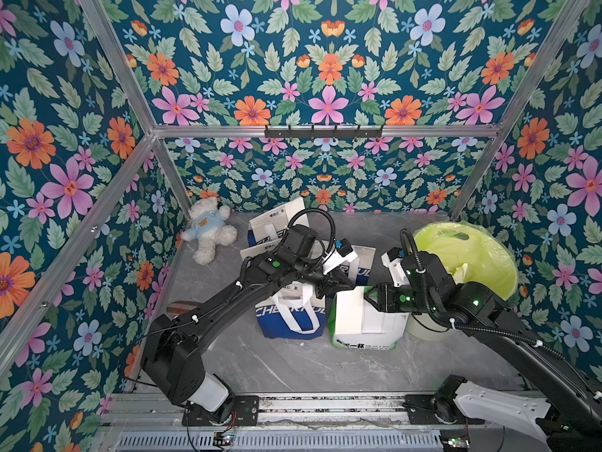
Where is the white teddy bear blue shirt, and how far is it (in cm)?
(209, 226), 107.8 cm
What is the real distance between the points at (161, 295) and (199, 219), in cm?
31.6
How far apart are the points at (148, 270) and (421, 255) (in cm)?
89.9
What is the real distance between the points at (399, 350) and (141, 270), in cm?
88.5
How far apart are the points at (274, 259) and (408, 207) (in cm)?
86.6
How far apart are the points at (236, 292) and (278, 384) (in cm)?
44.7
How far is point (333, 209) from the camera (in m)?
1.247
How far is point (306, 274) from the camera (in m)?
0.644
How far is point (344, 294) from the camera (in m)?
0.712
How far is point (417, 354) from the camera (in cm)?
85.3
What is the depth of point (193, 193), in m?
1.182
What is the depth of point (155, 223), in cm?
102.2
